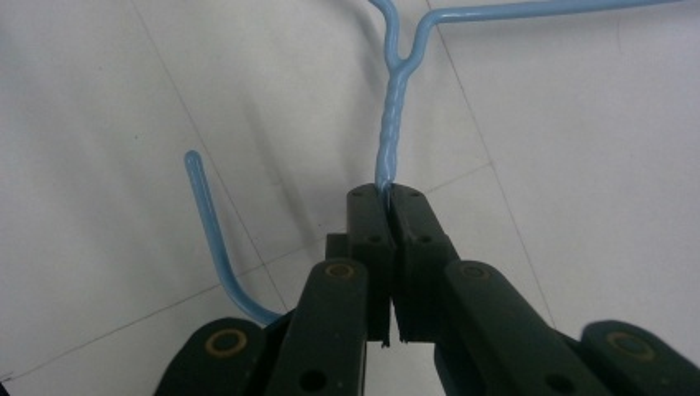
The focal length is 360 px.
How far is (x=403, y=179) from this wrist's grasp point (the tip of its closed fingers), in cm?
2.6

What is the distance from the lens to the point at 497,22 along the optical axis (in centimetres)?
12.6

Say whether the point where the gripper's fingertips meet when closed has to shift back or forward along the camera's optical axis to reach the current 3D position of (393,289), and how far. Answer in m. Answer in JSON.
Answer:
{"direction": "back", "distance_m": 0.034}

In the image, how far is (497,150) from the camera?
0.132 m

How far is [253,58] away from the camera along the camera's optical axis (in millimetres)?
123

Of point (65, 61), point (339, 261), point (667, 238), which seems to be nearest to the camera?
point (339, 261)

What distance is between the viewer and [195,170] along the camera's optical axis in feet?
0.417

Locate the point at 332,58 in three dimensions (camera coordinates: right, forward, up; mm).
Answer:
(-6, 125, 48)

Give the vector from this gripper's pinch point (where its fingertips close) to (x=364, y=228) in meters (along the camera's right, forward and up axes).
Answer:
(-0.006, -0.034, 0.000)

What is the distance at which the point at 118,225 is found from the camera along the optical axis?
0.128m

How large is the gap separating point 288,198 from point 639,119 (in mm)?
135

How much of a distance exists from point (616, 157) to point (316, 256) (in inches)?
4.72

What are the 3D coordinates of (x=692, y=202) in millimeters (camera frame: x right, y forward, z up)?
(134, 140, -2)

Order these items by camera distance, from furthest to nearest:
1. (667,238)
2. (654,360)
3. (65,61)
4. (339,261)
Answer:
(667,238)
(65,61)
(339,261)
(654,360)

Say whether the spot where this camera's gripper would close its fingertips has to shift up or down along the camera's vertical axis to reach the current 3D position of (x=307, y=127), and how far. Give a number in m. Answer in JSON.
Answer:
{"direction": "up", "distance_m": 0.031}

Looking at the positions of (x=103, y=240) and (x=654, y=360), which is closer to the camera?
(x=654, y=360)

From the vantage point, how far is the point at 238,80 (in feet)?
0.407

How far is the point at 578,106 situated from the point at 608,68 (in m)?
0.017

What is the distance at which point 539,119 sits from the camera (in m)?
0.132

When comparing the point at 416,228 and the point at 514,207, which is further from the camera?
the point at 514,207

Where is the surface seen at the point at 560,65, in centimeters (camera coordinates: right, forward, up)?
(7.7, 12.9, 4.8)

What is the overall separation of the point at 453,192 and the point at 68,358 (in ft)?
0.515

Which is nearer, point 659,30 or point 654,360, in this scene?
point 654,360

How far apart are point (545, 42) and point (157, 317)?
17.5 cm

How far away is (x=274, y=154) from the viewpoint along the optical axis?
0.128m

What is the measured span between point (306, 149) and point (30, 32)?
0.322 feet

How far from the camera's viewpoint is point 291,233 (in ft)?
0.434
